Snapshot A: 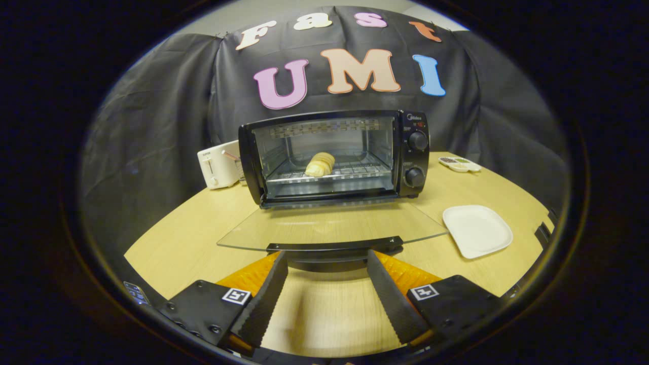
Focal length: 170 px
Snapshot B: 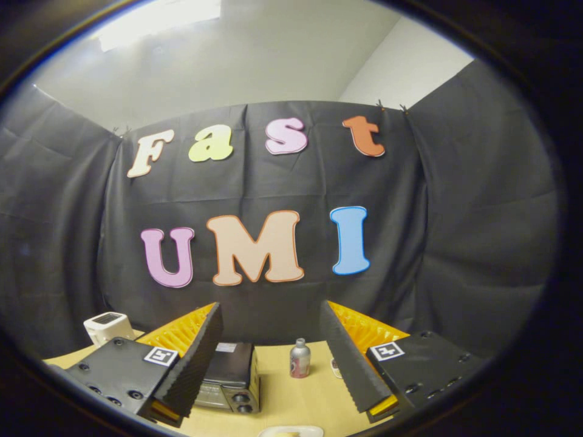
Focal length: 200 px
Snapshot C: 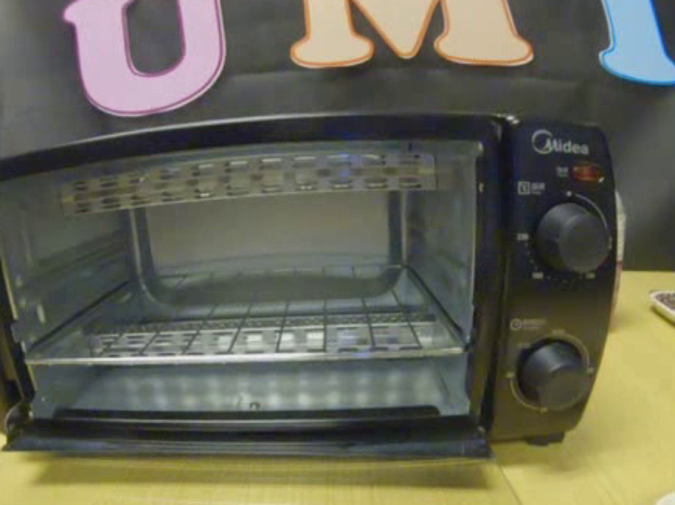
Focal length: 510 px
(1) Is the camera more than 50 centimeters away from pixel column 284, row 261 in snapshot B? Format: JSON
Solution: {"value": true}
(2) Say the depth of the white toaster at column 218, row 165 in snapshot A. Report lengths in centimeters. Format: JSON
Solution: {"value_cm": 46.6}
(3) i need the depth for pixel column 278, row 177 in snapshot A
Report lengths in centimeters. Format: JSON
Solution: {"value_cm": 34.9}
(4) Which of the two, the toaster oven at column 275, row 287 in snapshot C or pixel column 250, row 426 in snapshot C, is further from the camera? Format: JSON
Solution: {"value": "toaster oven at column 275, row 287 in snapshot C"}
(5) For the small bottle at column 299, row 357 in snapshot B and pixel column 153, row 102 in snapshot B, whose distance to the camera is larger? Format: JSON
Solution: {"value": "pixel column 153, row 102 in snapshot B"}
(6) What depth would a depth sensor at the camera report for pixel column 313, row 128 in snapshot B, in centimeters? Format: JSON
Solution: {"value_cm": 84.2}
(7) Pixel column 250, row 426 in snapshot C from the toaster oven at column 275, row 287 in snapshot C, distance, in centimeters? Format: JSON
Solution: {"value_cm": 21.9}
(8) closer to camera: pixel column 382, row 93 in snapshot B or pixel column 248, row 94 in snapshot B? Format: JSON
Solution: {"value": "pixel column 382, row 93 in snapshot B"}
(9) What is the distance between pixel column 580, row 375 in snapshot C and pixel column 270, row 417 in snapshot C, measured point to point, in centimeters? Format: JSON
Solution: {"value_cm": 16.4}
